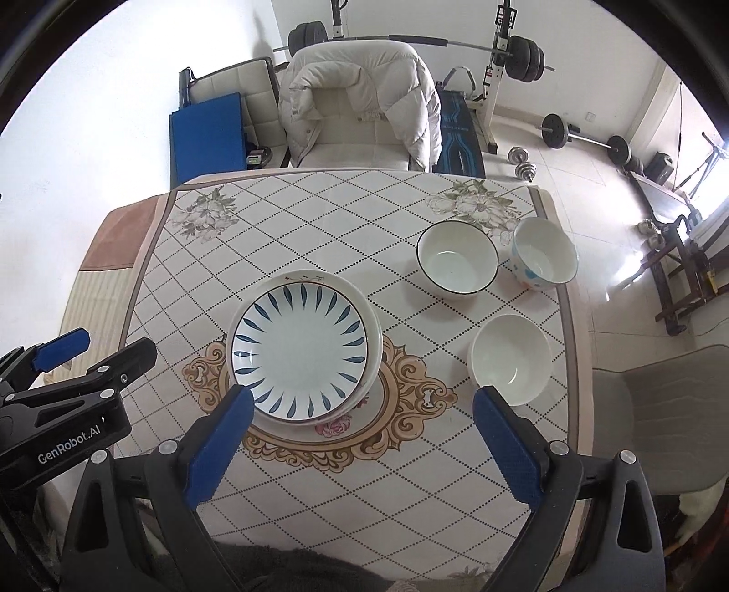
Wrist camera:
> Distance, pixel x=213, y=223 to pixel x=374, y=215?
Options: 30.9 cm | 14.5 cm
30.9 cm
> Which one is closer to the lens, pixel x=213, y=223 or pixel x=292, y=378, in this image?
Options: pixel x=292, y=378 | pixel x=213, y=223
pixel x=292, y=378
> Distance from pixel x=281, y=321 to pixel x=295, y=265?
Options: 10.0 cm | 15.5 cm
10.0 cm
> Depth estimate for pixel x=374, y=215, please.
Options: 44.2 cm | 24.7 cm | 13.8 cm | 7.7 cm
44.2 cm
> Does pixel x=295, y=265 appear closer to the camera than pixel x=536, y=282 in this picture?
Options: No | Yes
No
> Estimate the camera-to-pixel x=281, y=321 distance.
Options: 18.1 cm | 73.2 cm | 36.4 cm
36.4 cm
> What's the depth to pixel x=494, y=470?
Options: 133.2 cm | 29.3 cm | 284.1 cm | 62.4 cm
29.3 cm
